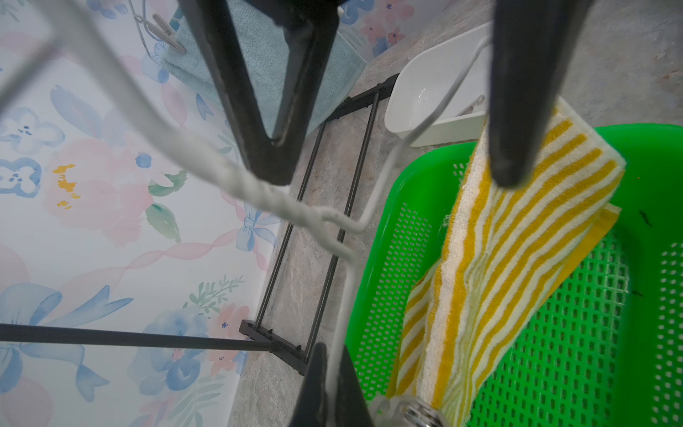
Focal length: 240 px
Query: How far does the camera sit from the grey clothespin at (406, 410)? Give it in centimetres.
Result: approx. 12.8 centimetres
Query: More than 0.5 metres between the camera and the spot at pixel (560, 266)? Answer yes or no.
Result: no
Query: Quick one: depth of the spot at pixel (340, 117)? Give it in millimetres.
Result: approx. 678 millimetres
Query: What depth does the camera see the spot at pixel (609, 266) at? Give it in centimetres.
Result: approx. 23.1 centimetres
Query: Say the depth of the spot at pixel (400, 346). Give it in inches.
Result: approx. 12.2 inches
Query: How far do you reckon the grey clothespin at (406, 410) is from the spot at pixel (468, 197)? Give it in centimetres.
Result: approx. 12.6 centimetres
